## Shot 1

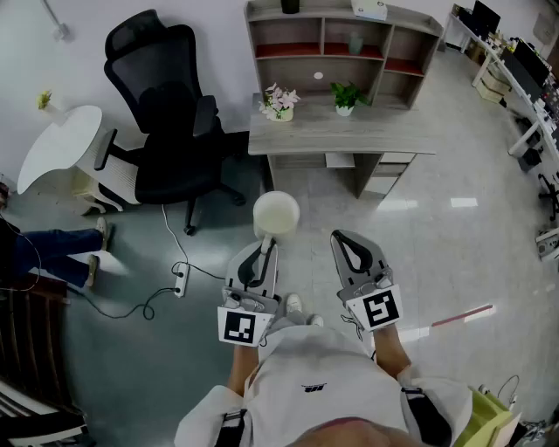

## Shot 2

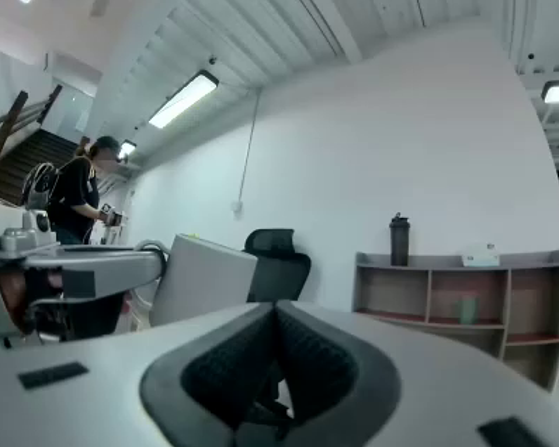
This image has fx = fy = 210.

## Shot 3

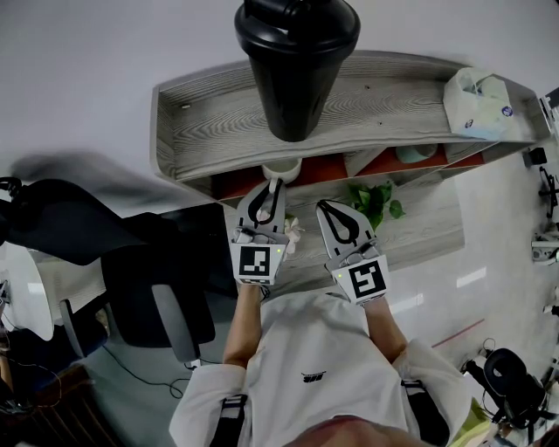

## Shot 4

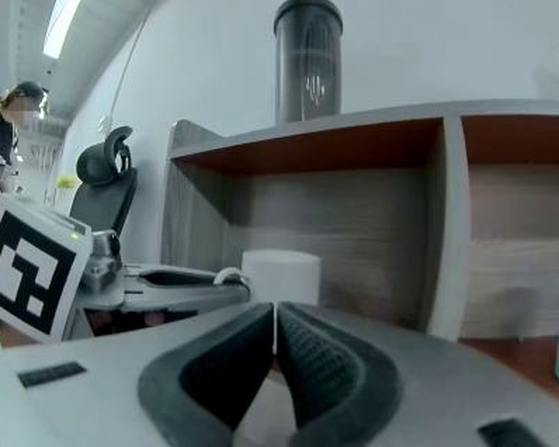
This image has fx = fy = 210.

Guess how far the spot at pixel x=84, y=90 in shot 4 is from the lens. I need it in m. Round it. Roughly 1.97 m.
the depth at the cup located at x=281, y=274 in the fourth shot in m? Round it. Roughly 0.19 m.
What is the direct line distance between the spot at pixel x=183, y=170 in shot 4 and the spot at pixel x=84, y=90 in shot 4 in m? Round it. Roughly 3.60 m.
